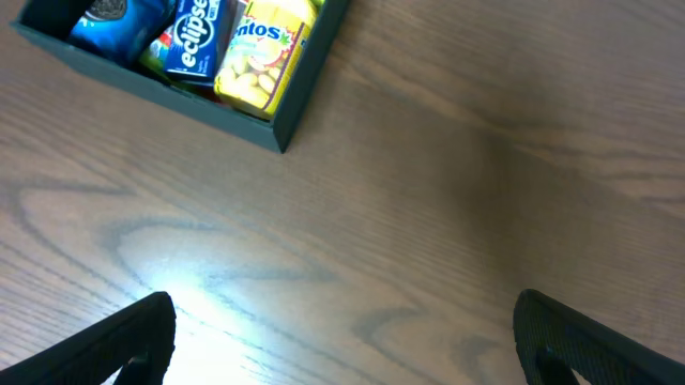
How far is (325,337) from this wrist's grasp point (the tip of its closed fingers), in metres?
0.228

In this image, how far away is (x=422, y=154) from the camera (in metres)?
0.331

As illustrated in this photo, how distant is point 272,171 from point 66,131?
187 mm

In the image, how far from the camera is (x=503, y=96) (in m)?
0.345

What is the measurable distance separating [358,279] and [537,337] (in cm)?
23.6

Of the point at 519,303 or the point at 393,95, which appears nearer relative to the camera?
the point at 519,303

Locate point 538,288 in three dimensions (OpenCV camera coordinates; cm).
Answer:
(18.6, 9.1, 32.2)

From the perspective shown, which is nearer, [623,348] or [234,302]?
[623,348]

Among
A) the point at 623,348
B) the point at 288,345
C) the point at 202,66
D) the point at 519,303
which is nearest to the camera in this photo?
the point at 623,348

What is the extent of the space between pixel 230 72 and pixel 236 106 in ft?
0.091

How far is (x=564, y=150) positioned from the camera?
342 mm

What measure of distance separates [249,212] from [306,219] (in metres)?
0.051

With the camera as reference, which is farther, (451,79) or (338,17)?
(451,79)

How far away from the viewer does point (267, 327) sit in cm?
30.0

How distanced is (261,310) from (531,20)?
1.288ft

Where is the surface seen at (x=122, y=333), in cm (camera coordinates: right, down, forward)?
(-4.8, 3.2, 7.6)

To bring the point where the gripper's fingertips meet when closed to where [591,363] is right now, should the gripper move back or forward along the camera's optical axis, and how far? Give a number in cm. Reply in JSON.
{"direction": "back", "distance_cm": 3.1}

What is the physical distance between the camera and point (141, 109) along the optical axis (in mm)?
316

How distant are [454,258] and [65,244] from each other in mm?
343

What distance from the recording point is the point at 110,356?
2.89 inches

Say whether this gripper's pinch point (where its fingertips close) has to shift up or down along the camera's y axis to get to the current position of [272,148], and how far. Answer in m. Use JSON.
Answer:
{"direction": "up", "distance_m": 0.072}

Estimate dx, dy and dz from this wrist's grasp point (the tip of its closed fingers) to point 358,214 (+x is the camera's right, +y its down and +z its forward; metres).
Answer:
(0.017, -0.013, 0.224)

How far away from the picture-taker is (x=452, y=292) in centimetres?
31.6

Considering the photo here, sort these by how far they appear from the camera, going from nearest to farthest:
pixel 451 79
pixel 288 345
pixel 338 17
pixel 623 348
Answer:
1. pixel 623 348
2. pixel 288 345
3. pixel 338 17
4. pixel 451 79

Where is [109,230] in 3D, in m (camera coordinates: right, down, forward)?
(-0.200, 0.035, 0.301)

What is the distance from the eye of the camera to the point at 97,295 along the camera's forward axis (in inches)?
11.54

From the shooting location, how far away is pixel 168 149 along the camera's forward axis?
1.029 feet
